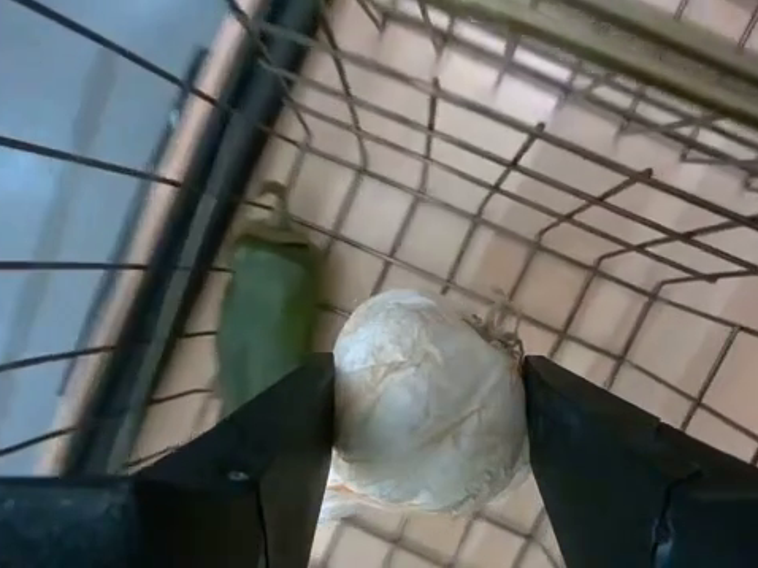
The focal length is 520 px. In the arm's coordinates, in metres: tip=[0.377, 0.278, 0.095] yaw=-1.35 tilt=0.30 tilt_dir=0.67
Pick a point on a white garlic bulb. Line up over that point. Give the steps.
White garlic bulb: pixel (428, 400)
Where the gripper would land: (434, 377)
Error right in the image ≈ -0.001 m
Error up in the image ≈ 0.000 m
Image right, in the arm's axes = (cos(yaw), sin(yaw)) = (cos(-1.35), sin(-1.35)) = (0.219, -0.976)
Image up, in the arm's axes = (-sin(yaw), cos(yaw)) = (0.976, 0.219)
Move = error right × image right + error up × image up = -0.001 × (0.219, -0.976) + 0.000 × (0.976, 0.219) = (0.000, 0.001) m
New position = tip + move = (0.377, 0.278) + (0.000, 0.001) = (0.377, 0.279) m
Distance to move = √(0.000² + 0.001²) = 0.001 m
Already lined up (within 0.02 m)? 0.001 < 0.02, so yes
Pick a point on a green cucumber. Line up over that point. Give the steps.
Green cucumber: pixel (265, 316)
Where the gripper would land: (434, 377)
Error right in the image ≈ -0.065 m
Error up in the image ≈ 0.003 m
Image right, in the arm's axes = (cos(yaw), sin(yaw)) = (cos(-1.35), sin(-1.35)) = (0.219, -0.976)
Image up, in the arm's axes = (-sin(yaw), cos(yaw)) = (0.976, 0.219)
Move = error right × image right + error up × image up = -0.065 × (0.219, -0.976) + 0.003 × (0.976, 0.219) = (-0.011, 0.064) m
New position = tip + move = (0.377, 0.278) + (-0.011, 0.064) = (0.366, 0.342) m
Distance to move = √((-0.011)² + 0.064²) = 0.065 m
Already lined up (within 0.02 m)? 0.065 ≥ 0.02, so no
